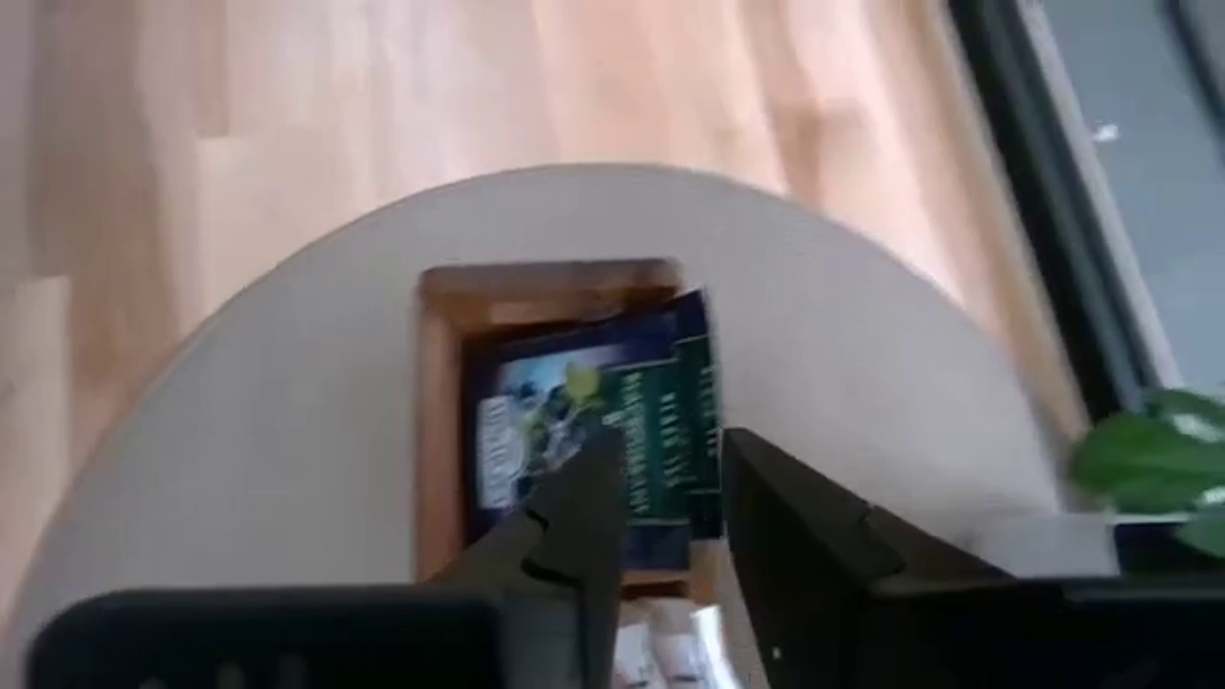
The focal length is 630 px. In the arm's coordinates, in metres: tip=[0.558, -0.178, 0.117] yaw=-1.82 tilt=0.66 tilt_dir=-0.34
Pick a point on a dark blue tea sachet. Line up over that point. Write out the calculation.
Dark blue tea sachet: pixel (573, 414)
Going straight down, the gripper lands at: (650, 479)
Error right in the picture ≈ -0.020 m
Error up in the picture ≈ 0.019 m
Picture right, in the arm's axes = (cos(yaw), sin(yaw)) = (cos(-1.82), sin(-1.82)) = (-0.247, -0.969)
Picture up, in the arm's axes = (-sin(yaw), cos(yaw)) = (0.969, -0.247)
Move = error right × picture right + error up × picture up = -0.020 × (-0.247, -0.969) + 0.019 × (0.969, -0.247) = (0.023, 0.015) m
Target = tip + move = (0.558, -0.178) + (0.023, 0.015) = (0.581, -0.163) m
Distance to move = √(0.023² + 0.015²) = 0.027 m
Lined up before the move (within 0.02 m)? 0.027 ≥ 0.02, so no
